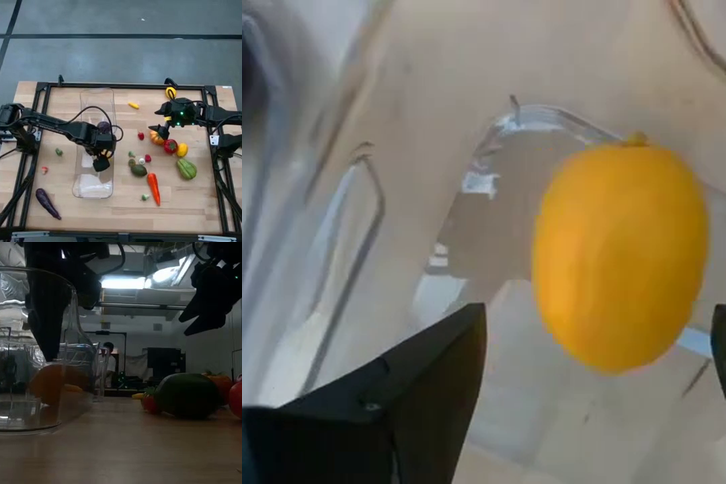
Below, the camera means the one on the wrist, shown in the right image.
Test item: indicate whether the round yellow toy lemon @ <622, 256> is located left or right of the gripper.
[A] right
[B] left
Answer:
A
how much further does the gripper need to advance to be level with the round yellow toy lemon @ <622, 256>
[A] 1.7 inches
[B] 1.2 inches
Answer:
B
